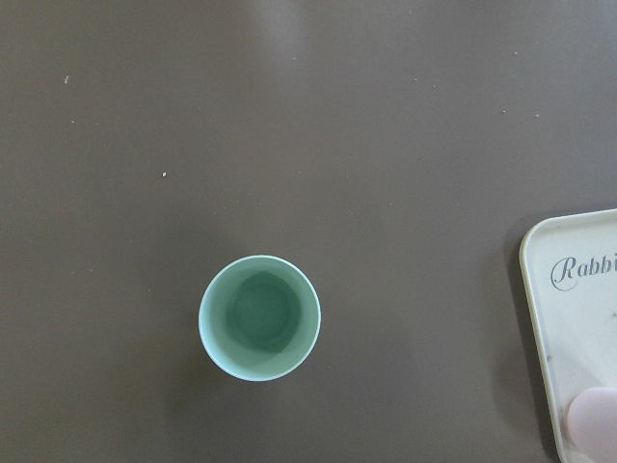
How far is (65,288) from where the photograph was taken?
348mm

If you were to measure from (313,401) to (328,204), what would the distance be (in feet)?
0.523

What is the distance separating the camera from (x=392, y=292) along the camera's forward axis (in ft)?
1.218

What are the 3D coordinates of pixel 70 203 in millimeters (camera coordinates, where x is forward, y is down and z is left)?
(357, -25, 190)

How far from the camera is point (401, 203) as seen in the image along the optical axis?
0.382 m

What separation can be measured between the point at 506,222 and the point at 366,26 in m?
0.213

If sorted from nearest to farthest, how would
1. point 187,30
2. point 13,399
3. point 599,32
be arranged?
point 13,399, point 187,30, point 599,32

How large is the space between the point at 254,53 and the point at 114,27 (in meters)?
0.120

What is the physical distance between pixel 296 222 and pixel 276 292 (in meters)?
0.060

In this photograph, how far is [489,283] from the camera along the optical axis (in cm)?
38.0

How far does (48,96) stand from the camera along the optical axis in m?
0.366

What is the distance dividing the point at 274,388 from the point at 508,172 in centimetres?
27.2

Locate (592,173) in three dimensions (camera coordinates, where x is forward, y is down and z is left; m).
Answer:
(0.402, -0.055, -0.255)

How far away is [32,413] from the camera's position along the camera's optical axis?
33.4cm

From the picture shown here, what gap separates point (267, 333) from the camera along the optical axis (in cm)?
35.6

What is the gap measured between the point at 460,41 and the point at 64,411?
1.480 feet

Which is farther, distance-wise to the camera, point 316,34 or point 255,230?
point 316,34

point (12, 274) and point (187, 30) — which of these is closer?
point (12, 274)

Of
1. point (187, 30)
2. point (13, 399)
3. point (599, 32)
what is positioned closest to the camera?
point (13, 399)

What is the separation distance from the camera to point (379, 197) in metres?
0.381

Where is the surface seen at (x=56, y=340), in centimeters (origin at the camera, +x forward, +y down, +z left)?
(34.2, 8.2, 19.3)

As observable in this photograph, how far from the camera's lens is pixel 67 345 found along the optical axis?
34.3 centimetres

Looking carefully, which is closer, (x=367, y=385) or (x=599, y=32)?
(x=367, y=385)
